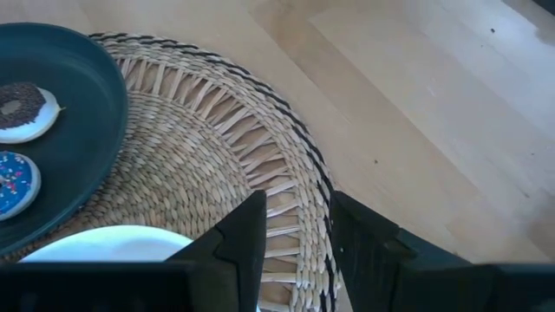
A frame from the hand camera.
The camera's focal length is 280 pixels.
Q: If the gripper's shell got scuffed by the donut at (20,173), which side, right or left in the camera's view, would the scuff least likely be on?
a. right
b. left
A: a.
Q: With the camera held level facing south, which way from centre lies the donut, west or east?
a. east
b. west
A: a.
